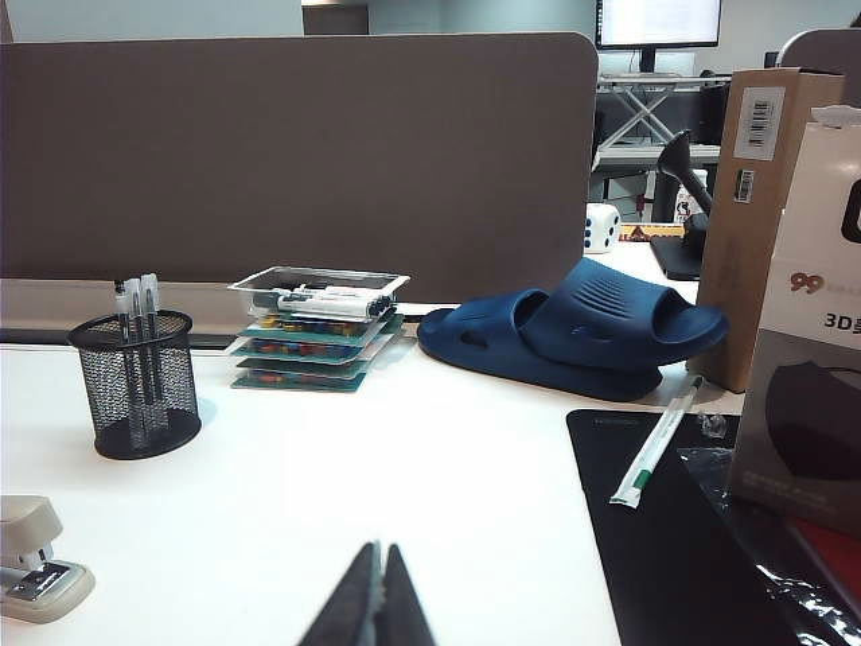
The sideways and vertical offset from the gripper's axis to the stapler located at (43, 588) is 0.216 metres to the left and 0.227 metres down.
